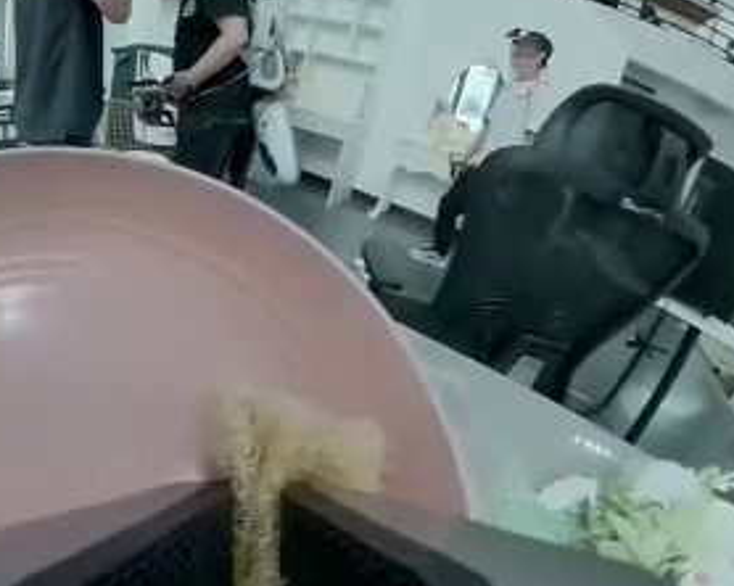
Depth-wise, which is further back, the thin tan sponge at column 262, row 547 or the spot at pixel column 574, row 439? The spot at pixel column 574, row 439.
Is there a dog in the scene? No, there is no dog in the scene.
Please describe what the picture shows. A gripper holds a tan, fibrous item against a round pink surface, with flowers, a black office chair and several people in a white-walled room beyond.
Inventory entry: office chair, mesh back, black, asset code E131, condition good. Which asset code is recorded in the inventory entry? Asset code E131
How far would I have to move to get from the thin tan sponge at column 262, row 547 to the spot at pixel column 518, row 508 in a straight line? 35.6 cm.
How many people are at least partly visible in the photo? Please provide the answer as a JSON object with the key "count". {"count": 3}
